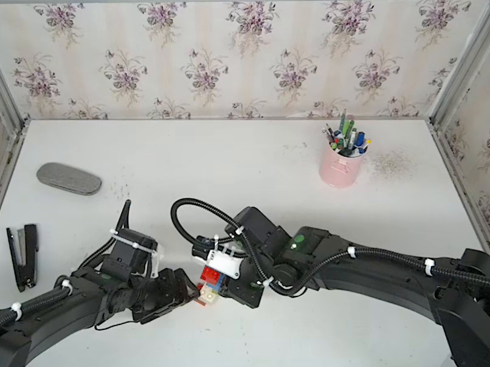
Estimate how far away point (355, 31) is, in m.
1.077
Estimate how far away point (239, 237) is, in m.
0.678
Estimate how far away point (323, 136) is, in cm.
101.0
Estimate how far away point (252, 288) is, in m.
0.743
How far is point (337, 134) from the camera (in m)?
1.038
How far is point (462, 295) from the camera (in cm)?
45.6
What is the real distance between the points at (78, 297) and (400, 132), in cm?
98.2
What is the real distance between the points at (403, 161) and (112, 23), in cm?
79.7
